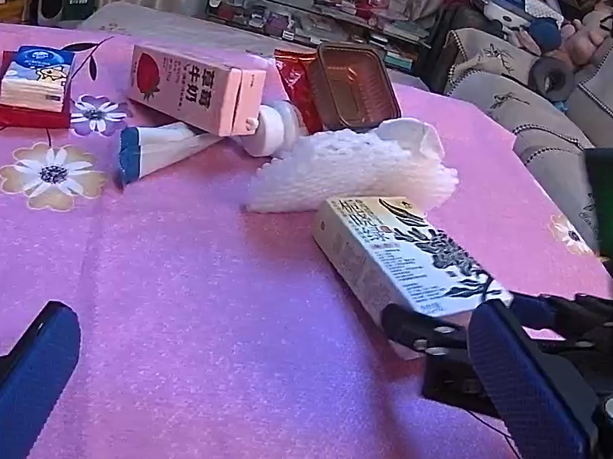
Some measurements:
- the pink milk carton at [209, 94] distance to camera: 33.9 centimetres
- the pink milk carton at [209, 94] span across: 5.1 centimetres
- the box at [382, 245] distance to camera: 27.8 centimetres
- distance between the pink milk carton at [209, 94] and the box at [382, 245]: 16.1 centimetres
